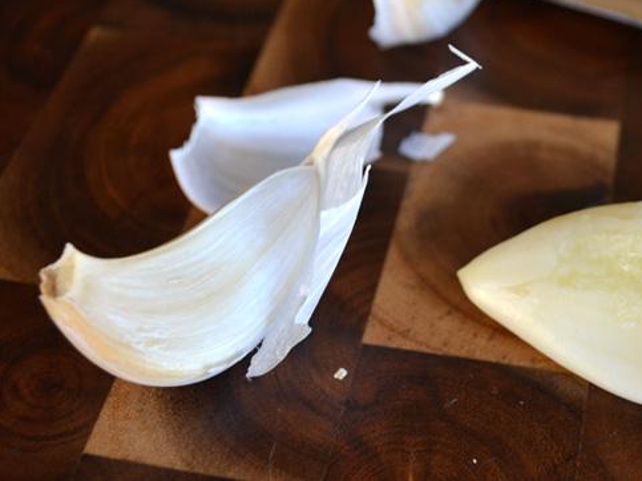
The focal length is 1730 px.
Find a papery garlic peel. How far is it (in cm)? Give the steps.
Pixel: (225, 270)
Edge pixels: (89, 358), (476, 67)
Apparent size = sqrt((476 - 89)^2 + (358 - 67)^2) = 484 px
Actual size ≈ 4.4 cm
Depth = focal length * actual size / apparent size = 1730 * 4.4 / 484 = 15.7 cm
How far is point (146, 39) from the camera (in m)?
0.195
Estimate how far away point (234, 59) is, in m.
0.193
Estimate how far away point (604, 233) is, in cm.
16.5
